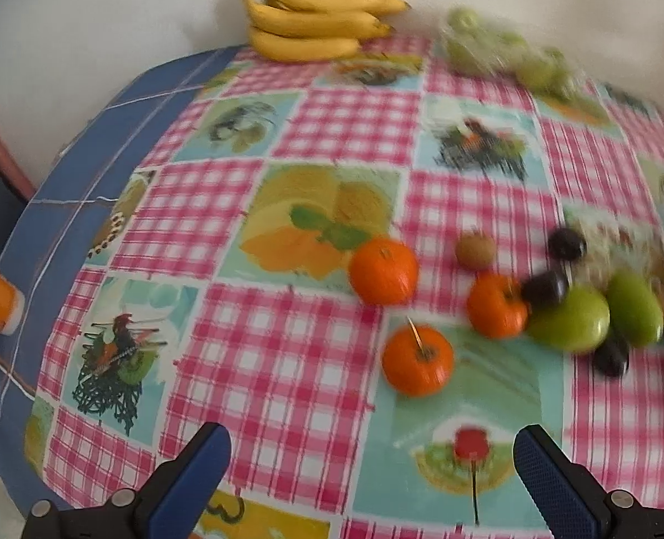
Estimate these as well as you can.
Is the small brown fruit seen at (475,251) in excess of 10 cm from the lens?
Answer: yes
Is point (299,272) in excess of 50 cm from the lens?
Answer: no
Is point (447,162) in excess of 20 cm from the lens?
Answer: yes
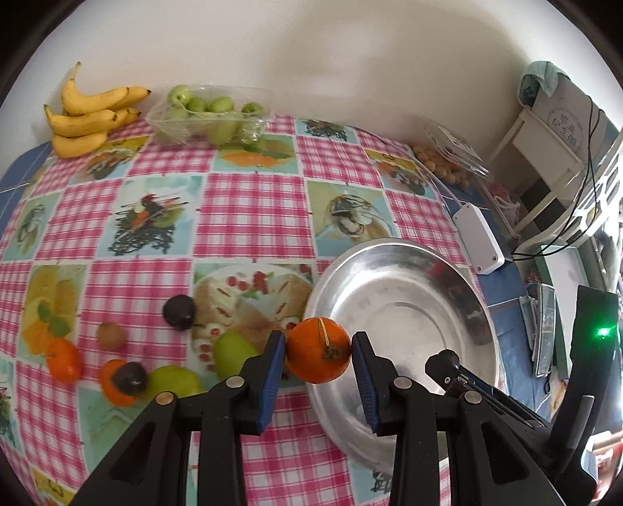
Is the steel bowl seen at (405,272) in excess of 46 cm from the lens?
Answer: no
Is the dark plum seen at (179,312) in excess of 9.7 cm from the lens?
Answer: yes
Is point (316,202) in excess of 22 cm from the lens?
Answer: yes
